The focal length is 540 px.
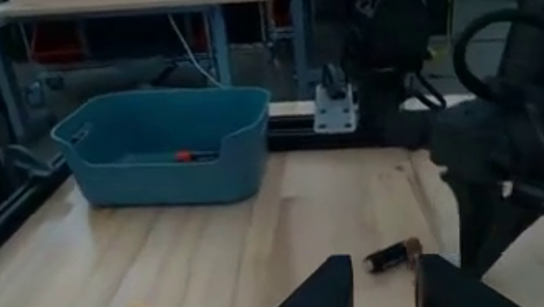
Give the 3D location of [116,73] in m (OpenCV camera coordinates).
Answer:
(-0.954, -0.491, 3.513)

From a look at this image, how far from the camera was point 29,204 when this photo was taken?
1.862 feet

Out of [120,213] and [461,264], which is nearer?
[461,264]

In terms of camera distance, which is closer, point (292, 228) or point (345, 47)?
point (292, 228)

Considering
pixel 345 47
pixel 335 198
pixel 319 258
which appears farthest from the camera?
pixel 345 47

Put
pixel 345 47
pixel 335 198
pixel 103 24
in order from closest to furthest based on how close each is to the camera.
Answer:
pixel 335 198, pixel 345 47, pixel 103 24

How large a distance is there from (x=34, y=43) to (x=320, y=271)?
146.65 inches

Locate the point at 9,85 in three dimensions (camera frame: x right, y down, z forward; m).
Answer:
(-1.416, -0.363, 3.107)

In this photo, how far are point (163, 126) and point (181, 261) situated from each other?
230 mm

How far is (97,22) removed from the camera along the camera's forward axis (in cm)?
329.8

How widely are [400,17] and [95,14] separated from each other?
8.173 ft

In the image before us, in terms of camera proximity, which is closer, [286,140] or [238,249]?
[238,249]

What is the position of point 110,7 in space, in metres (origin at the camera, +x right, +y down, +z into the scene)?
(-0.773, -0.704, 2.747)

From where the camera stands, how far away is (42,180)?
1.965ft

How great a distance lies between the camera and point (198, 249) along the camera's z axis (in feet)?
1.546

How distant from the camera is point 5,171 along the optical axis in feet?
7.773

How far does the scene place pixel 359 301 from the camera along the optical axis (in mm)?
385

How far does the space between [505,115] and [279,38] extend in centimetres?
335.9

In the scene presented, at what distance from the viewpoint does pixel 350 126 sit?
0.652 m

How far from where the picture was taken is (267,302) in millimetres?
396

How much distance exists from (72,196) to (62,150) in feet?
0.243

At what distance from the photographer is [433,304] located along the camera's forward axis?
8.4 cm

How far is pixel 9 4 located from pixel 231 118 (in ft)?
9.192
